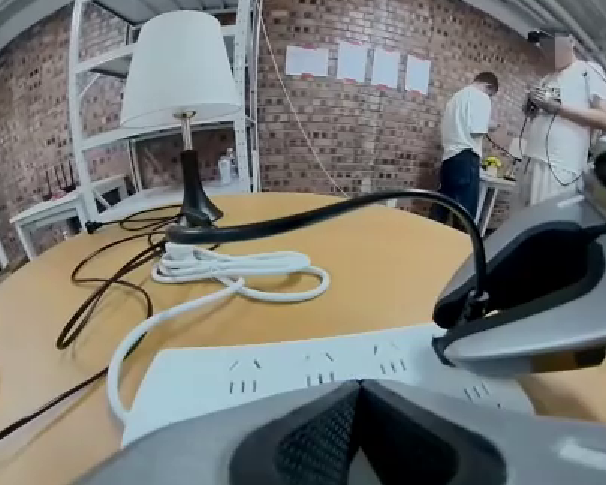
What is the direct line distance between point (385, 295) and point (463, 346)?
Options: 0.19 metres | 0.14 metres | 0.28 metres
0.14 metres
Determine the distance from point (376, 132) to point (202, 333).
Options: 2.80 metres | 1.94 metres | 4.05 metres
1.94 metres
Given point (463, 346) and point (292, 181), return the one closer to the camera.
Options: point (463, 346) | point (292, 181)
point (463, 346)
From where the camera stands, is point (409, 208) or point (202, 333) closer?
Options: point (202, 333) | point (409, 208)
point (202, 333)
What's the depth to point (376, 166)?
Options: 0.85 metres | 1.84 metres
1.84 metres
